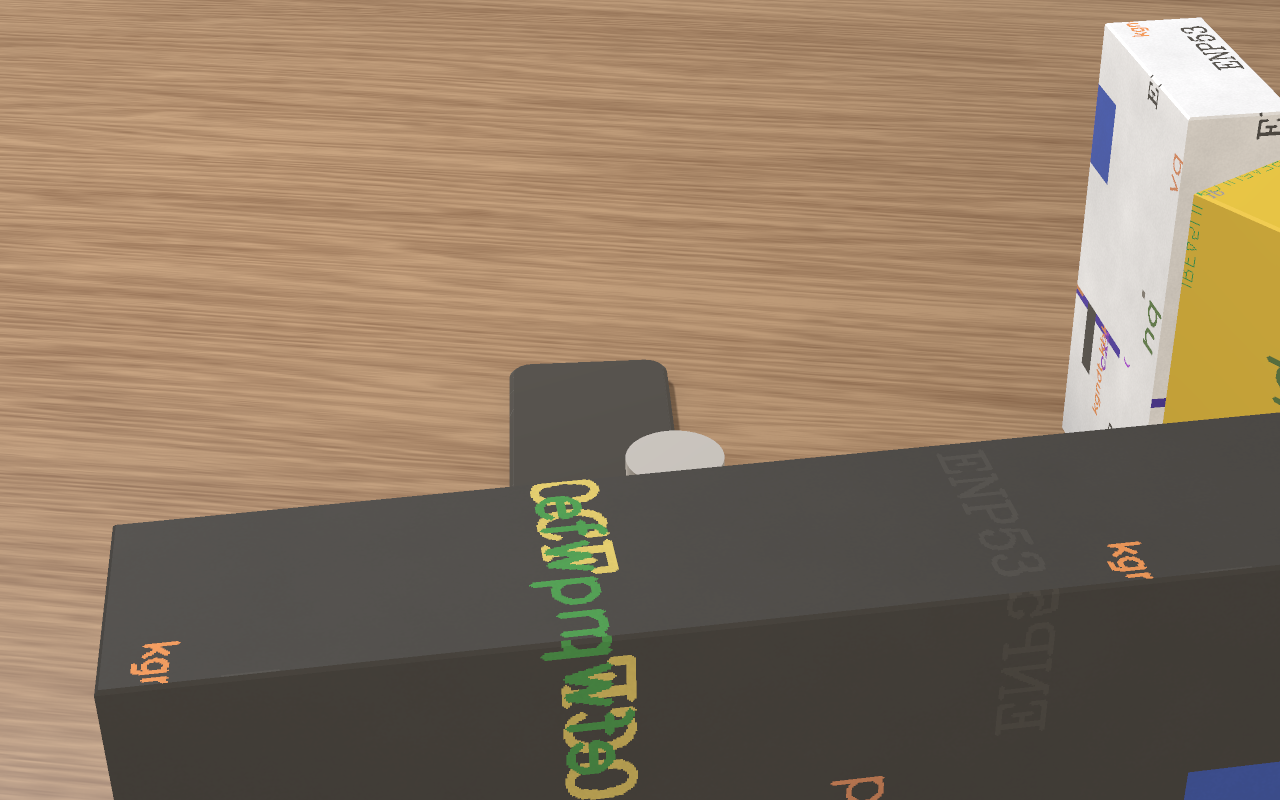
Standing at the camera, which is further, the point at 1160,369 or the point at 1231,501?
the point at 1160,369

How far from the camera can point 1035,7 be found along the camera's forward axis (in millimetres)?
1292

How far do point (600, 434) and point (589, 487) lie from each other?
0.399 meters

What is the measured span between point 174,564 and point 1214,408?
12.40 inches

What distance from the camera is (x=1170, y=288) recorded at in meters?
0.736

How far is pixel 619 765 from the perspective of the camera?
1.409ft

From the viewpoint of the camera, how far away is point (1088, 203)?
2.672 ft

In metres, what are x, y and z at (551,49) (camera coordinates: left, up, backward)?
(0.053, 0.210, -1.244)

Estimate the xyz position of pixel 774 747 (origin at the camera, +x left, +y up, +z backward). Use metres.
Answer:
(-0.028, -0.072, -0.433)

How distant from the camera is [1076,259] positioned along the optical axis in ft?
3.289

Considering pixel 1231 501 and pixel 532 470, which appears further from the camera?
pixel 532 470

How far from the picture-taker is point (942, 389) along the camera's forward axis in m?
0.900

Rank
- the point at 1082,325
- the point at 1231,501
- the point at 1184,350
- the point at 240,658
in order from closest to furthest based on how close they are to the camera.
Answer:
the point at 240,658
the point at 1231,501
the point at 1184,350
the point at 1082,325

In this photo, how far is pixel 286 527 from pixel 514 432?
41.4 centimetres

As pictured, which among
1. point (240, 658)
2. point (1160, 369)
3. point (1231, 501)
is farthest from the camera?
point (1160, 369)

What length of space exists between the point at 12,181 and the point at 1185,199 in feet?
2.112

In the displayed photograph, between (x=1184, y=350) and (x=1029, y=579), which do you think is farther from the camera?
(x=1184, y=350)

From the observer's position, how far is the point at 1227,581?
429 mm

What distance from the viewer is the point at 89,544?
31.89 inches

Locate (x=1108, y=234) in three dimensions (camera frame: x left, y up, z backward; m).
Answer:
(-0.179, 0.063, -0.793)

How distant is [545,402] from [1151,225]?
26.8 centimetres

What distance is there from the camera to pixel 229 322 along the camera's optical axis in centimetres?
96.1

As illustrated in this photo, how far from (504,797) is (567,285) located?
575 mm
